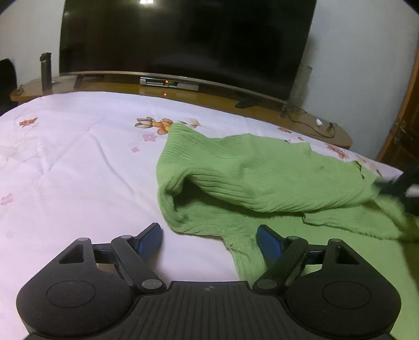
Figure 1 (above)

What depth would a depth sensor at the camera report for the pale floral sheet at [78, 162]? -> 18.6 cm
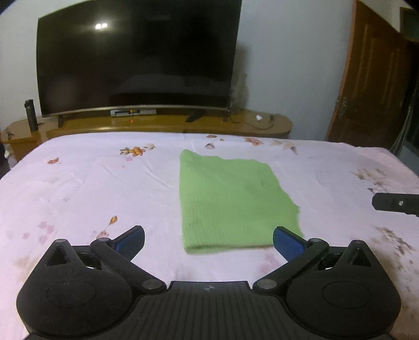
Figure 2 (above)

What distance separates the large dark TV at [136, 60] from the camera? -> 83.7 cm
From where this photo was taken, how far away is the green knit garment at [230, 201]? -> 43.3 cm
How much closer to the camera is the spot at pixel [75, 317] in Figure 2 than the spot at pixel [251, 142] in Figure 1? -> 25.4 cm
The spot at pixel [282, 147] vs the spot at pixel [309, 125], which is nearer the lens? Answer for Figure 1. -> the spot at pixel [282, 147]
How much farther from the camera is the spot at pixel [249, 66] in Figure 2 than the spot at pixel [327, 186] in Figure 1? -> 93.5 cm
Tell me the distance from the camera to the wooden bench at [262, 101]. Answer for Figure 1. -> 85.6 cm
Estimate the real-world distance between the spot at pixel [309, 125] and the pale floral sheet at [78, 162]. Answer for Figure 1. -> 91.8 cm
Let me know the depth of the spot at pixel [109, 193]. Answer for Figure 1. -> 16.6 cm
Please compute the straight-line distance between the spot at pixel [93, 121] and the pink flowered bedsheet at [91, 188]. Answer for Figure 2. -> 77.8 cm
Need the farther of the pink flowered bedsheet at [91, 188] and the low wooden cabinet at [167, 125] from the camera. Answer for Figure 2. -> the low wooden cabinet
